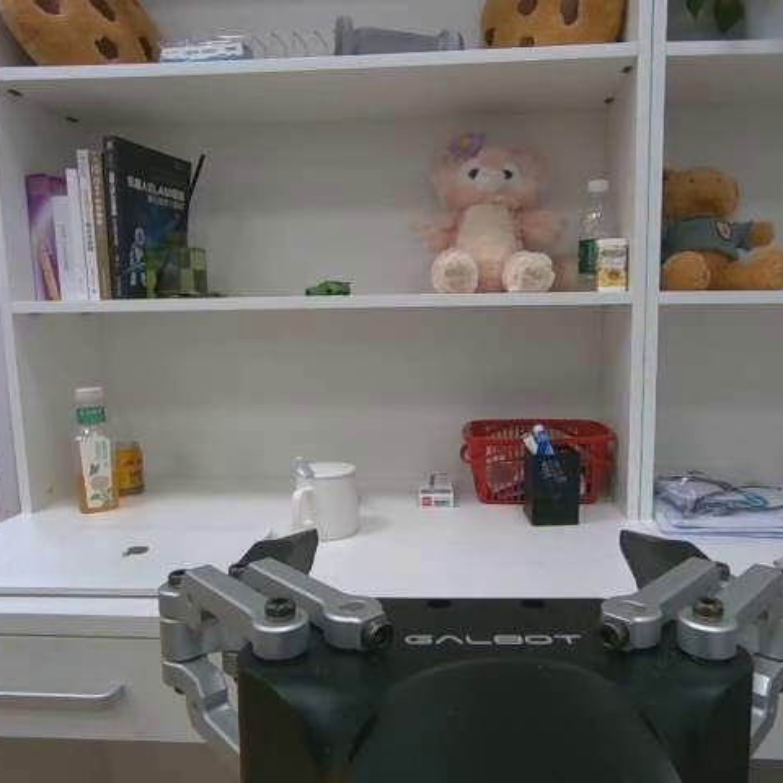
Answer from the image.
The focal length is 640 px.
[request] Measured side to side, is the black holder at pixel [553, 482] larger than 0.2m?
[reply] No
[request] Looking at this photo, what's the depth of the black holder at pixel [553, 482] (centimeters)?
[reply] Looks like 95.2cm.
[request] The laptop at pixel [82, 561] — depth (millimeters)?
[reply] 811mm from the camera.
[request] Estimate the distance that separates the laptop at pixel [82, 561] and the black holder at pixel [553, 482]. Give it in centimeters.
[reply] Straight line: 64.6cm.
